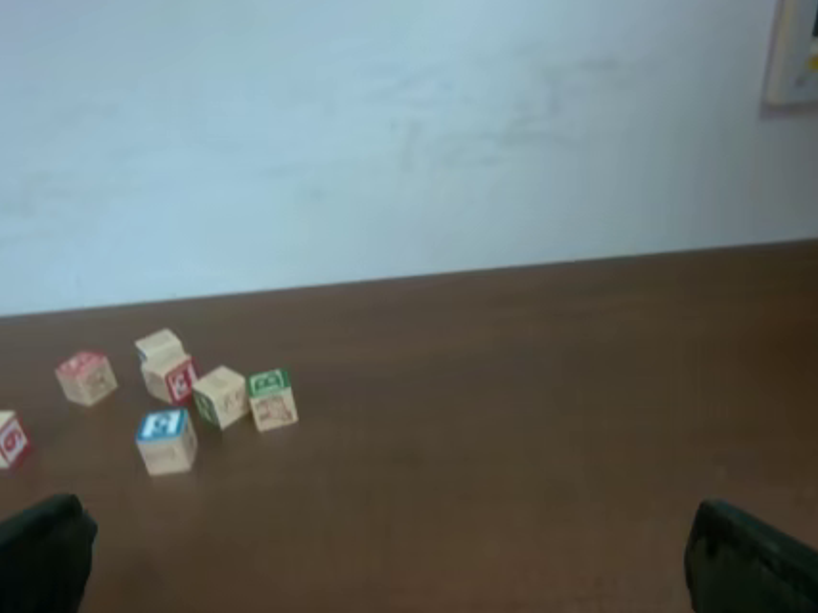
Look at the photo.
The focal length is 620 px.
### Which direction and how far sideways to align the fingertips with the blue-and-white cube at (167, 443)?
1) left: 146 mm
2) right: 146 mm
1) left: 146 mm

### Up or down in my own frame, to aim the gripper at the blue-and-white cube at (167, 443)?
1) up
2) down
2) down

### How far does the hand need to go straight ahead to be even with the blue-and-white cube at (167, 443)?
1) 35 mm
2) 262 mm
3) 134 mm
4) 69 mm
2) 262 mm

